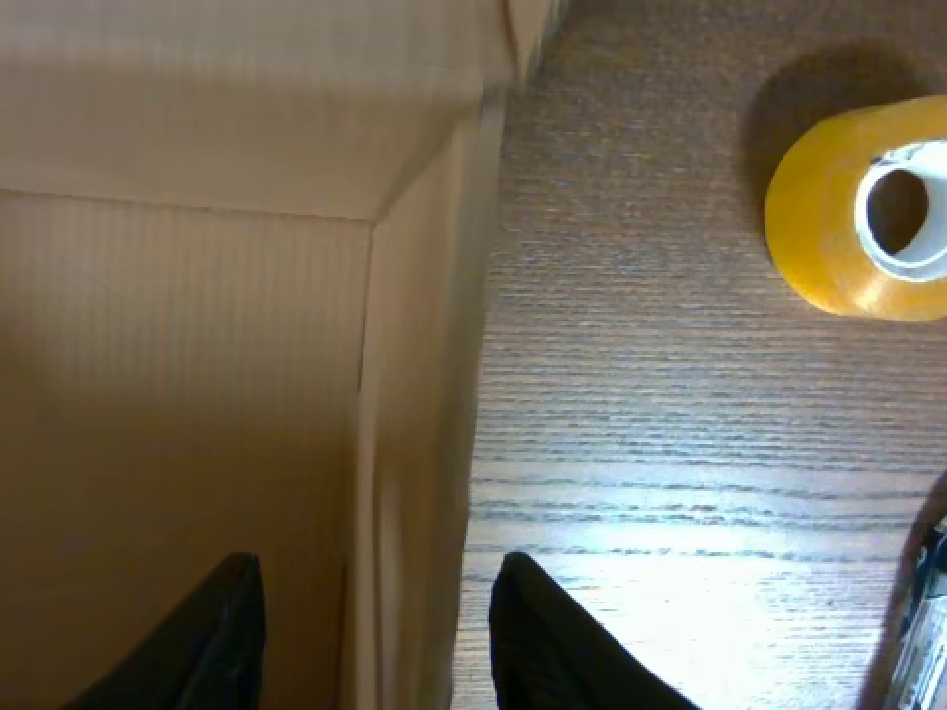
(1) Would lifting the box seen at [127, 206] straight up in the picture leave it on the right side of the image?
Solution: No.
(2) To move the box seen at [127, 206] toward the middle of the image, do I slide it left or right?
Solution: Right.
